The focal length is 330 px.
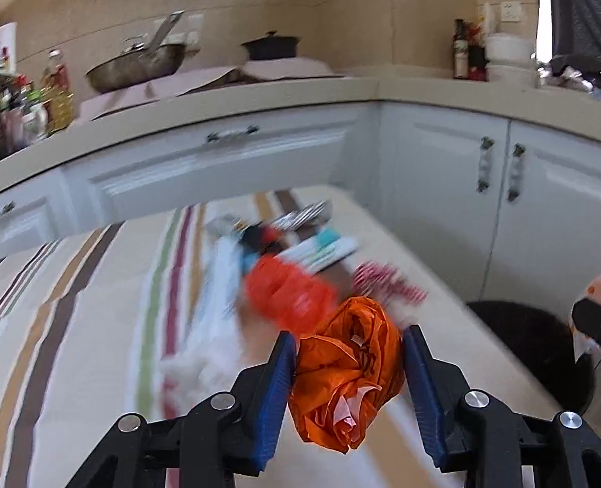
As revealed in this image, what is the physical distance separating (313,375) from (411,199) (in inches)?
31.36

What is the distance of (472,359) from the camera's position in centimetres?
17.9

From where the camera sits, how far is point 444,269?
78.3 centimetres

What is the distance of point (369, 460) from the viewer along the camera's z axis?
0.133m

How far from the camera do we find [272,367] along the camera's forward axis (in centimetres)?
9.4

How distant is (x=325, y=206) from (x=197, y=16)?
991mm

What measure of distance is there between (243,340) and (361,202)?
758mm

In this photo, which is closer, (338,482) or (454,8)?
(338,482)

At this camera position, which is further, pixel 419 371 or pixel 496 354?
pixel 496 354

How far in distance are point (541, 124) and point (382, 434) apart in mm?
559

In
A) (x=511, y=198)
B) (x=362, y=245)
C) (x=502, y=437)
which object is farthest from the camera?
(x=511, y=198)

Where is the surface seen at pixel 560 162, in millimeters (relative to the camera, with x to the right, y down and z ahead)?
(447, -153, 423)

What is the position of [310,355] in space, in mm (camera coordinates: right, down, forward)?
(3, 37, 105)

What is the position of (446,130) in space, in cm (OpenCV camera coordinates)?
(31.9, -26.1, 64.6)

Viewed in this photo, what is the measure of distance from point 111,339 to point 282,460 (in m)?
0.180

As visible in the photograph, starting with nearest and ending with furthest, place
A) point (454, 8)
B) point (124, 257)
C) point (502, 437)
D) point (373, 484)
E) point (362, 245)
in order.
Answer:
point (502, 437) < point (373, 484) < point (362, 245) < point (124, 257) < point (454, 8)

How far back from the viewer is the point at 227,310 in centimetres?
23.6

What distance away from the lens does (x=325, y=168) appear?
82.6cm

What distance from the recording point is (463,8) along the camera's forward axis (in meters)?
0.848

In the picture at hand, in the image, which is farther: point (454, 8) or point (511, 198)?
point (454, 8)

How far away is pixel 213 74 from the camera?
0.667m

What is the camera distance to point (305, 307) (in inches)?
7.59

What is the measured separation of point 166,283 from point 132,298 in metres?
0.038
